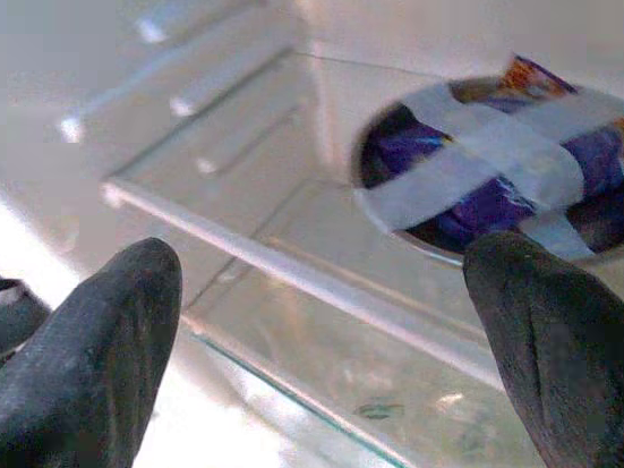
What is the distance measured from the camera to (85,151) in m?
0.325

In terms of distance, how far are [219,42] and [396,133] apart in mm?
198

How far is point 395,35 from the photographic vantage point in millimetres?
365

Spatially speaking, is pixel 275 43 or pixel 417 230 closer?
pixel 417 230

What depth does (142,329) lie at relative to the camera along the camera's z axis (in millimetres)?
75

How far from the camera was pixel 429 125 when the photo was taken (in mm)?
257

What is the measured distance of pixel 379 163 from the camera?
0.256m

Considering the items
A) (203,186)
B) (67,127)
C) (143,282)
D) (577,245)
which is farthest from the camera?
(203,186)

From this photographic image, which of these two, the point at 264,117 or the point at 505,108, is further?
the point at 264,117

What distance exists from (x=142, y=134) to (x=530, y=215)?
28.1 cm

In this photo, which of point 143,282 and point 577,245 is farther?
point 577,245

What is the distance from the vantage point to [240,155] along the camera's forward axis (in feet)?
1.469

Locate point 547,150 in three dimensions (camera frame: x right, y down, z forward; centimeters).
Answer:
(10.9, -3.9, 21.5)

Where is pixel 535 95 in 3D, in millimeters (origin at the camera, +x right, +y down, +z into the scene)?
(117, -72, 242)

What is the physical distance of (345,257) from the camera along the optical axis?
468 millimetres

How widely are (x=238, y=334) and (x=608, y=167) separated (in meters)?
0.325

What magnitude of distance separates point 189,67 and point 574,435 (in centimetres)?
36.6

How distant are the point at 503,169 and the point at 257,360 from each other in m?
0.260

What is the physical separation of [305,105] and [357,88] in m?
0.077

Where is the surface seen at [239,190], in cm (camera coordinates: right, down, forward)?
(-7.4, -4.4, 46.8)

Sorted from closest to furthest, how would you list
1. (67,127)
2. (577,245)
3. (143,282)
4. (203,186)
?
(143,282) < (577,245) < (67,127) < (203,186)

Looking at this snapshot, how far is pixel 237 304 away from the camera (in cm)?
47.1

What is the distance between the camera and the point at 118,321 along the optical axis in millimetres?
66
